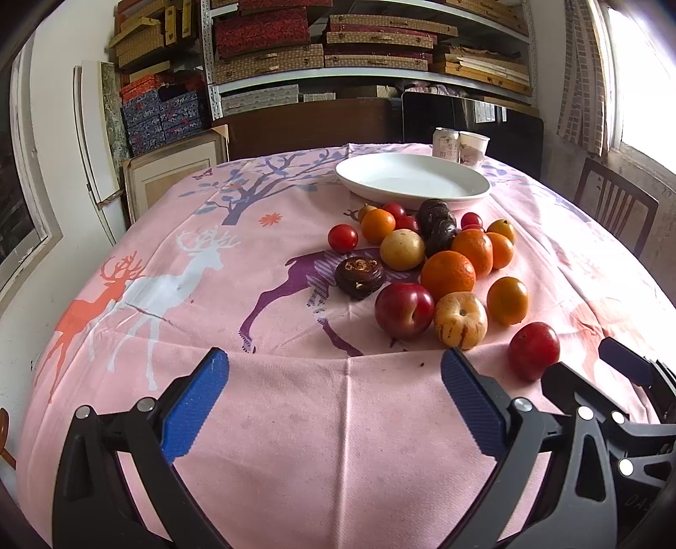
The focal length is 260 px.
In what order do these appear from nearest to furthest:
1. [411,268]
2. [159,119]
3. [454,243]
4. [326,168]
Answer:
[454,243] < [411,268] < [326,168] < [159,119]

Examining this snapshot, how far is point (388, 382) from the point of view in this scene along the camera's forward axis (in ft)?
0.499

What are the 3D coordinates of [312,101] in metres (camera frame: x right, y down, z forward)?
(-0.109, -0.859, 1.051)

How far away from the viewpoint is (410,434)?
12.4 centimetres

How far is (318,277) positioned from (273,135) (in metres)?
1.159

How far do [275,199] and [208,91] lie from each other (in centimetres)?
111.3

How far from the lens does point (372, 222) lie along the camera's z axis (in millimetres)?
260

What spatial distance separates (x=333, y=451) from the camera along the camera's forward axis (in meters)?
0.120

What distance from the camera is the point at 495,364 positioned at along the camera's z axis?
0.488 ft

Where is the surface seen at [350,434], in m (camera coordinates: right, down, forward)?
(0.009, 0.088, 0.128)

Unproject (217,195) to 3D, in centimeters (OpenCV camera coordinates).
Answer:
(-22.3, -15.8, 44.3)

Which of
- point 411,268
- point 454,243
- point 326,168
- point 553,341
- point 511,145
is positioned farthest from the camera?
point 511,145

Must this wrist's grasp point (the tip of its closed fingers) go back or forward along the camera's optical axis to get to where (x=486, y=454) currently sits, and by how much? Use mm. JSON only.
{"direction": "back", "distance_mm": 69}

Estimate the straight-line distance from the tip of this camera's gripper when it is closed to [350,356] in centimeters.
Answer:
4.7

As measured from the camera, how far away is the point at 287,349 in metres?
0.179

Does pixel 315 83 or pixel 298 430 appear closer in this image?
pixel 298 430

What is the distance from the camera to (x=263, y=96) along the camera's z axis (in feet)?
3.391

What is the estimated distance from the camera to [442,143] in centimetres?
48.6

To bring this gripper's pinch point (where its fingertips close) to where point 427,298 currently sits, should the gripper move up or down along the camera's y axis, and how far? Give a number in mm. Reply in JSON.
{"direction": "up", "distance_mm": 21}

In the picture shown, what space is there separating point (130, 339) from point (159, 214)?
0.314m

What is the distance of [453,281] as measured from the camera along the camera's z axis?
0.185m

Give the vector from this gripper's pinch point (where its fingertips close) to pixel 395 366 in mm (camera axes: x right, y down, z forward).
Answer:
(40, 23, 29)

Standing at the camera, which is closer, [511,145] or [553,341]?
[553,341]

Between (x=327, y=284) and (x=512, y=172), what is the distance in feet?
1.831

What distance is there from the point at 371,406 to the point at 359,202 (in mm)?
290

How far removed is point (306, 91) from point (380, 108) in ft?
1.325

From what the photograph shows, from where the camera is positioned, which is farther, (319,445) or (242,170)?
(242,170)
